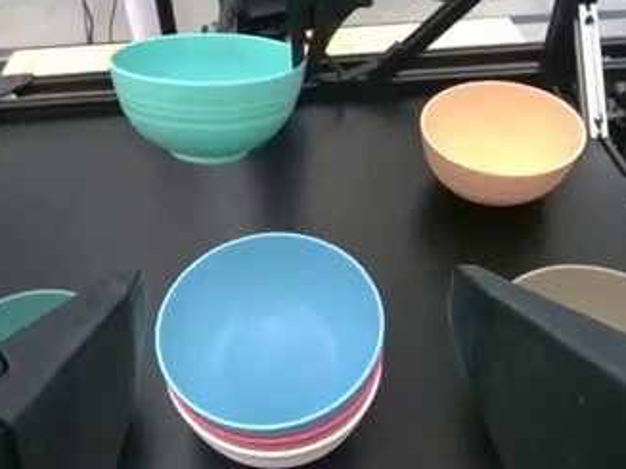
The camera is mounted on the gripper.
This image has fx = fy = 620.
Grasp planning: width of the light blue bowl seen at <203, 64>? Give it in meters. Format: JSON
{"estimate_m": 0.125}
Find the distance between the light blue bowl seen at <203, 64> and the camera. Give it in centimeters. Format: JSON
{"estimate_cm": 53.5}
